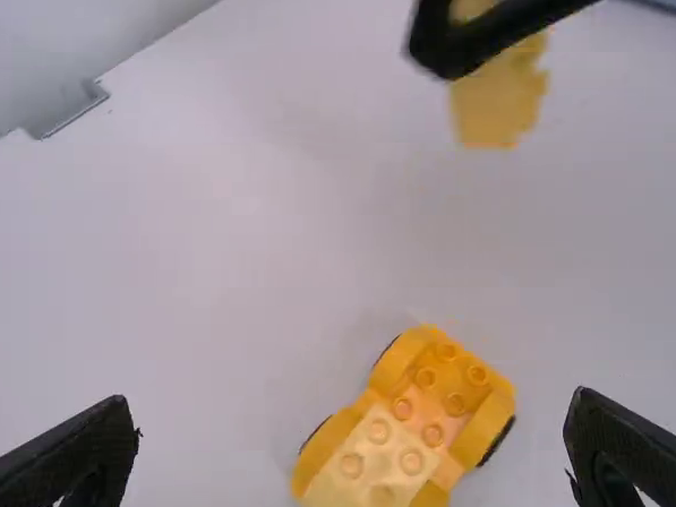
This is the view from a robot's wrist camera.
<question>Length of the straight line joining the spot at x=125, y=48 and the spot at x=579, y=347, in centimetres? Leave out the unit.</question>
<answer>42.6</answer>
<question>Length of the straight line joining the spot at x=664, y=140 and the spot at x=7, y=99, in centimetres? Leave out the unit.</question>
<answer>48.0</answer>
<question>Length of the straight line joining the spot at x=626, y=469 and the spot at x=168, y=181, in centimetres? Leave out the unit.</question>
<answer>29.2</answer>
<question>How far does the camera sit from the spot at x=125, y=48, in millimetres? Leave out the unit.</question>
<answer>396</answer>
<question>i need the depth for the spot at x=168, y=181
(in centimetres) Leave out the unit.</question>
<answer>30.0</answer>
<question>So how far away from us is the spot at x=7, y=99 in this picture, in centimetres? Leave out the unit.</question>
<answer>35.1</answer>
